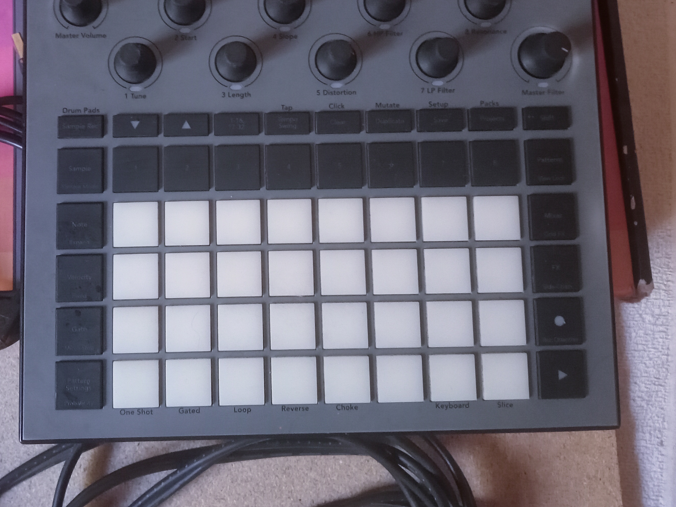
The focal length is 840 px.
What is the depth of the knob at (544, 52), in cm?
34.3
